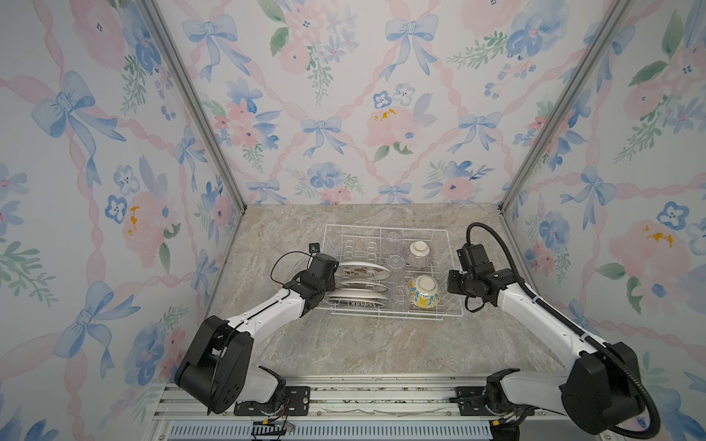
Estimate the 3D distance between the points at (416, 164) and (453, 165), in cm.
14.7
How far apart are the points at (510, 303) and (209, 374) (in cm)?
56.6
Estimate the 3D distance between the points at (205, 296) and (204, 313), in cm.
5.7
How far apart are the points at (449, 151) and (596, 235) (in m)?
0.533
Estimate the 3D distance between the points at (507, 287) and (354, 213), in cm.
74.2
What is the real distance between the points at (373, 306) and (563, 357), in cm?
52.6
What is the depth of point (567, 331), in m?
0.465
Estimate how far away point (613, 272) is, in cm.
73.2
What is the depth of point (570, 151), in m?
0.883
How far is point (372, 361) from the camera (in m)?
0.826
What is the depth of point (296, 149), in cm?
104.9
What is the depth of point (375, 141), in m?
1.018
